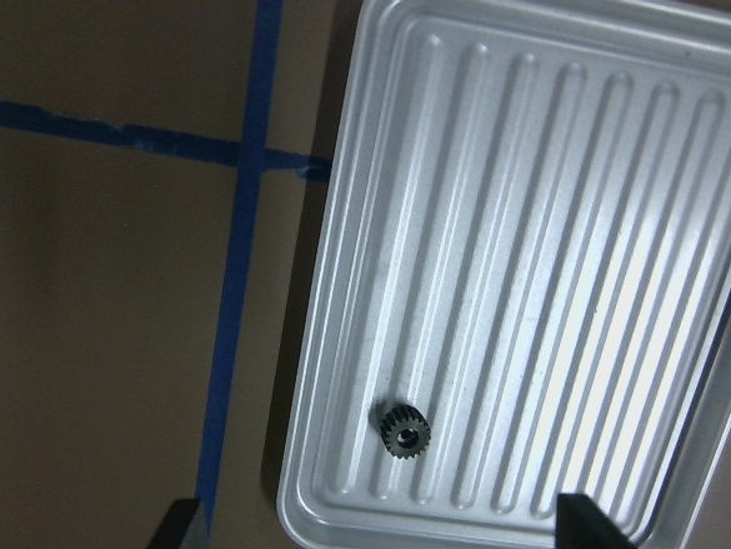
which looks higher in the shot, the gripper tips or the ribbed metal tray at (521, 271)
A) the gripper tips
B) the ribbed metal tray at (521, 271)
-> B
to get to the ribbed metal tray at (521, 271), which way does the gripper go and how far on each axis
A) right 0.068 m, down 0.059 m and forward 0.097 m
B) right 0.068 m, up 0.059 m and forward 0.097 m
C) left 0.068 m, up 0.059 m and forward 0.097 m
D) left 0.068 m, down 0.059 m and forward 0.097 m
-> B
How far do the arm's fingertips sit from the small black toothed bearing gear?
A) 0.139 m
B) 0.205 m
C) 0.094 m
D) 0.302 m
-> C
